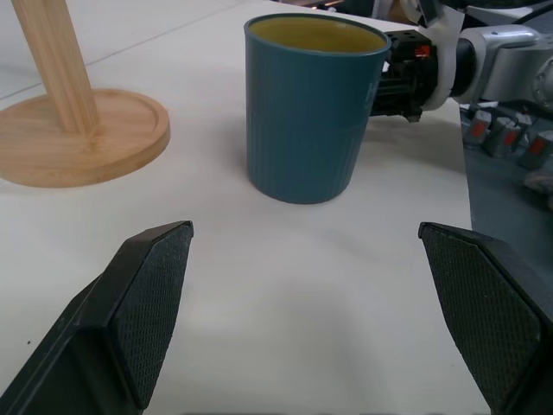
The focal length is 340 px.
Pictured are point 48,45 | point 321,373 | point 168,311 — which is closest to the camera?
point 168,311

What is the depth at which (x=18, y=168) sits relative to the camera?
0.740ft

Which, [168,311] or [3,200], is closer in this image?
[168,311]

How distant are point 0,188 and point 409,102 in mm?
307

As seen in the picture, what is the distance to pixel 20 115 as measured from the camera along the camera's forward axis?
26.9 cm

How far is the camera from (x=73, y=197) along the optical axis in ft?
0.735

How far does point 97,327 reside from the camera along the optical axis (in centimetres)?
5.8

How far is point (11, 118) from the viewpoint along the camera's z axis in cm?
26.7

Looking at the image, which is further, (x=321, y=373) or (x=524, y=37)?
(x=524, y=37)

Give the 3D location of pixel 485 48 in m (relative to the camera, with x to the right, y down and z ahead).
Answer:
(0.155, -0.119, 0.250)

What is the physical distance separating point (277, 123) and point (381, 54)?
2.53 inches

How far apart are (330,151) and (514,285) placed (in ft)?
0.471

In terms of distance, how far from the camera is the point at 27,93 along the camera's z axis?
314mm

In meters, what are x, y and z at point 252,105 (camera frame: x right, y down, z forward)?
(-0.014, -0.061, 0.199)

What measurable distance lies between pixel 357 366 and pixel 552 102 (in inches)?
9.66

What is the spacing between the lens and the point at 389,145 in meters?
0.298

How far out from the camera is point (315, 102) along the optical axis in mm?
179

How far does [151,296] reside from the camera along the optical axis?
0.073m

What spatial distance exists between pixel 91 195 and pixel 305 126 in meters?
0.149

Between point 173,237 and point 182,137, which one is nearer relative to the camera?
point 173,237

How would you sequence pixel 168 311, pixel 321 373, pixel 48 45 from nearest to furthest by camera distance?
pixel 168 311 < pixel 321 373 < pixel 48 45

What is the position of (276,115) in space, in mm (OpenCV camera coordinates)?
(0, -52, 190)

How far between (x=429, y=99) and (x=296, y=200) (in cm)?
14.6
